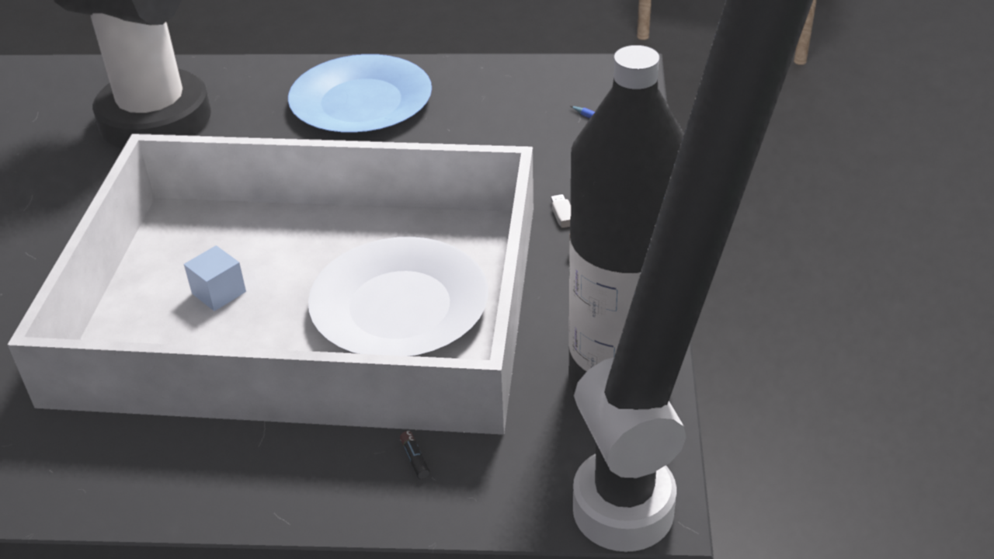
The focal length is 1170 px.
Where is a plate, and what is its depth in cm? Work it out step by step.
Pixel: (398, 296)
Edge pixels: (309, 296), (487, 296)
Size in pixels = 487 - 309 = 178 px
Real size ≈ 16.1 cm
Distance from the camera = focal length × real size / size in pixels = 1170 × 16.1 / 178 = 105.8 cm
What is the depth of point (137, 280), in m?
1.110
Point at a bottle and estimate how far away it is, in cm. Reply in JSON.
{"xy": [616, 204], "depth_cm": 82.4}
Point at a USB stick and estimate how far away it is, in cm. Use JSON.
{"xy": [561, 210], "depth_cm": 115.7}
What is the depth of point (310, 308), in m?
1.048
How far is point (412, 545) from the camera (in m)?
0.875
